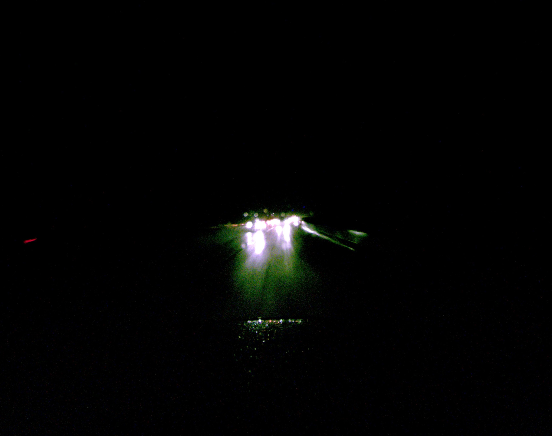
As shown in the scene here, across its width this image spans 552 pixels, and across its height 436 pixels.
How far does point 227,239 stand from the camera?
1620 centimetres

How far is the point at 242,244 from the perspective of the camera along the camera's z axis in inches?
506

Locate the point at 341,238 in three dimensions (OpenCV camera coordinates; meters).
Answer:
(3.54, 1.00, 10.60)

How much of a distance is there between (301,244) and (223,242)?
6072 millimetres

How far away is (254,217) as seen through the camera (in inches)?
212

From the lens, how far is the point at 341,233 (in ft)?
35.2

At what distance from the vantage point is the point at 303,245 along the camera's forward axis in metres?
11.1

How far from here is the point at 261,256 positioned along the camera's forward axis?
28.5ft

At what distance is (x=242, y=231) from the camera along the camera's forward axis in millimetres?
27096

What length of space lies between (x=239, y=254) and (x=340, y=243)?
5.37 m

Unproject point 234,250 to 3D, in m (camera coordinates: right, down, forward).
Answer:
(-2.27, 1.63, 10.34)

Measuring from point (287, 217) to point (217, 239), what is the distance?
30409 millimetres

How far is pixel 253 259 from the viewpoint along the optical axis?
312 inches

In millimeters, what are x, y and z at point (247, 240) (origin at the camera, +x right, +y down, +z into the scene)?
(-2301, 1622, 15373)

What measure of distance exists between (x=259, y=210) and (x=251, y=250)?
199 inches

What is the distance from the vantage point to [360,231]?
950 centimetres

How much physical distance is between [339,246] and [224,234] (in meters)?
15.3
